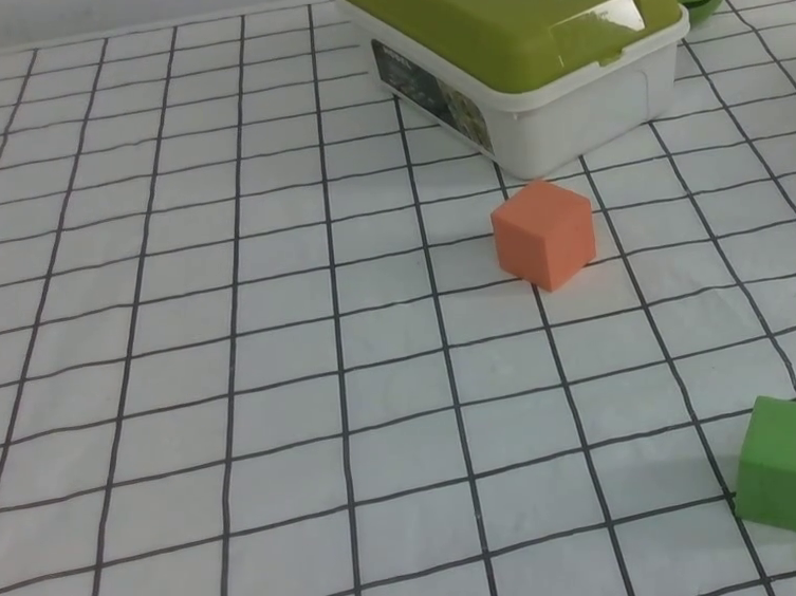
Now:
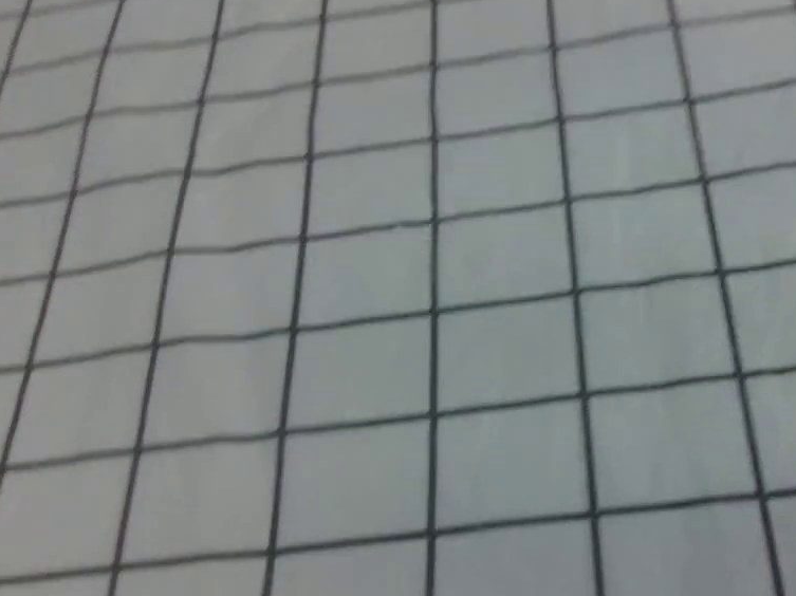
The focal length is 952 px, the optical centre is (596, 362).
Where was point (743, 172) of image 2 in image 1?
[522, 545]
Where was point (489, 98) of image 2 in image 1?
[286, 486]
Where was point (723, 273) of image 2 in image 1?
out of view
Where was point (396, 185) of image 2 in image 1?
[192, 582]
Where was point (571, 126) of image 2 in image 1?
[363, 508]
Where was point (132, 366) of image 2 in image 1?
out of view
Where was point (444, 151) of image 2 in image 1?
[240, 543]
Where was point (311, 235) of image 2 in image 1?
out of view
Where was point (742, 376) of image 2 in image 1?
out of view
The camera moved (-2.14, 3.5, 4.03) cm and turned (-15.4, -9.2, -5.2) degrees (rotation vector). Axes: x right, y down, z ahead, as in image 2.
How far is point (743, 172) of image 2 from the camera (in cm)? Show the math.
Same point in image 1: (522, 545)
Lens distortion: small
With the camera's turn undone = (522, 545) rotated by (15.4, 9.2, 5.2) degrees = (671, 286)
Disparity in y = 286 − 172 = 114 px
Pixels from centre = 286 − 362 = -76 px
Depth = (focal length × move down − pixels from centre × move ahead) / disparity = (952 × 3.5 − (-76) × 4.03) / 114 = (3332 − (-306.28)) / 114 = 3638.28 / 114 = 31.9 cm
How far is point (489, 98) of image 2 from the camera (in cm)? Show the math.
Same point in image 1: (286, 486)
Lens distortion: small
With the camera's turn undone = (286, 486) rotated by (15.4, 9.2, 5.2) degrees = (450, 208)
Disparity in y = 208 − 98 = 110 px
Pixels from centre = 208 − 362 = -154 px
Depth = (focal length × move down − pixels from centre × move ahead) / disparity = (952 × 3.5 − (-154) × 4.03) / 110 = (3332 − (-620.62)) / 110 = 3952.62 / 110 = 35.9 cm
